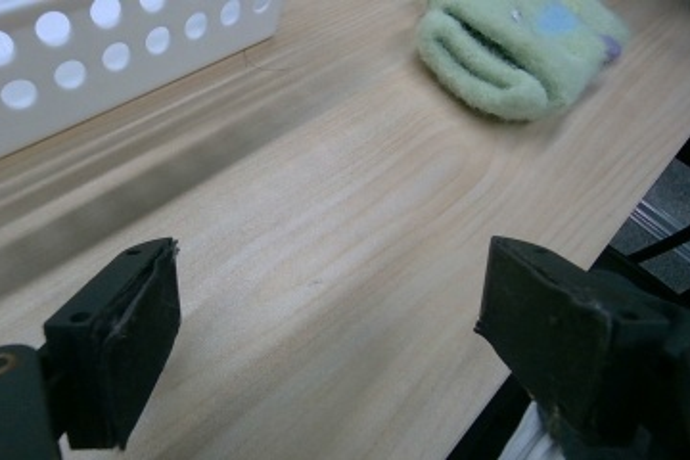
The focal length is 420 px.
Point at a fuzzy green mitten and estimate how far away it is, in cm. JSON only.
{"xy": [514, 52], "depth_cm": 16.9}
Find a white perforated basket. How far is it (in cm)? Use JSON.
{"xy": [16, 66], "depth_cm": 10.9}
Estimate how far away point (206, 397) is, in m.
0.106
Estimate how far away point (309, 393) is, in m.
0.111
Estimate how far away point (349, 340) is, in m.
0.120
